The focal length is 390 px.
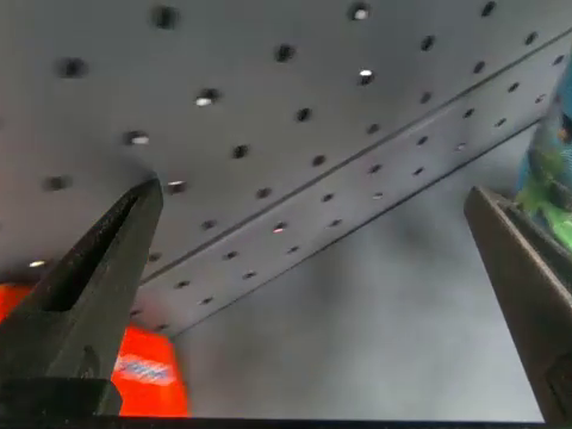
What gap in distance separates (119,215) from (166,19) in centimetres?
5.0

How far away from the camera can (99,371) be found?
0.09 metres

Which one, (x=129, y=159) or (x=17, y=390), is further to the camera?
(x=129, y=159)

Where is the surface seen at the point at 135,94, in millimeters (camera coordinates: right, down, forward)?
(-38, -30, 98)

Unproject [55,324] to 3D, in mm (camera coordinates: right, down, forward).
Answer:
(-44, 21, 74)

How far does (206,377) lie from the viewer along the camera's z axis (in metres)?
0.18

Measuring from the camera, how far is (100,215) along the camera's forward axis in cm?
11.9

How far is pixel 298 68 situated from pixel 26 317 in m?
0.09

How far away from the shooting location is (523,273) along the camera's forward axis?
9.4 centimetres

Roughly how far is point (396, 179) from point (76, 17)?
143mm

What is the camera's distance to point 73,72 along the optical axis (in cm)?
8.7

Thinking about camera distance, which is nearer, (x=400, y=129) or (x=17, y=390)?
(x=17, y=390)

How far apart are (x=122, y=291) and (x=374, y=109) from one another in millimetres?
106

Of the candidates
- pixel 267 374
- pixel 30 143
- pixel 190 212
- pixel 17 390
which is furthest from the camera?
pixel 267 374

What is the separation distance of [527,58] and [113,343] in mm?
190

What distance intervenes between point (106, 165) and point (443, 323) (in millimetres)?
148

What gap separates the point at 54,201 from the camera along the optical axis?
0.353 ft

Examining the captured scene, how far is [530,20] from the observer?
15.2 centimetres

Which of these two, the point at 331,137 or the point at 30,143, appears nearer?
the point at 30,143

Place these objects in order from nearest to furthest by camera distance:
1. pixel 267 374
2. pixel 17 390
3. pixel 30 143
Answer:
1. pixel 17 390
2. pixel 30 143
3. pixel 267 374

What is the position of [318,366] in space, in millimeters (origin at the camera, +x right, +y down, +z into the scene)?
(15, 67, 172)

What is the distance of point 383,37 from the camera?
124mm

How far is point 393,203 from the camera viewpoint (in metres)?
0.20
